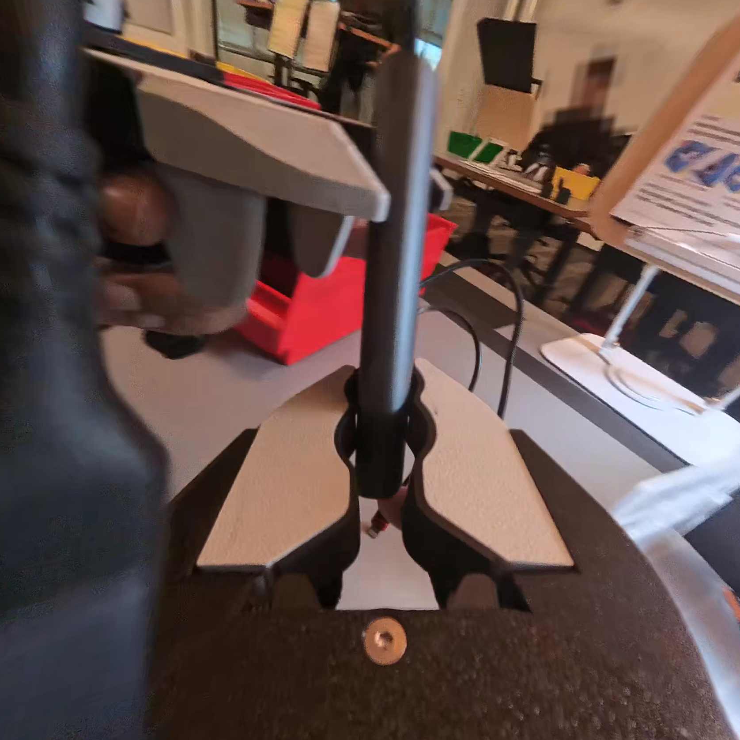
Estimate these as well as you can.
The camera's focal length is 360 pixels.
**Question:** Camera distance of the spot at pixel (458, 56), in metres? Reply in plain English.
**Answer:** Close to 4.4 meters.

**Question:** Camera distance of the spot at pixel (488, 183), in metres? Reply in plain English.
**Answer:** Close to 1.7 meters.

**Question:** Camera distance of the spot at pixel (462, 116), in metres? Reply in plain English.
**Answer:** Close to 4.8 meters.

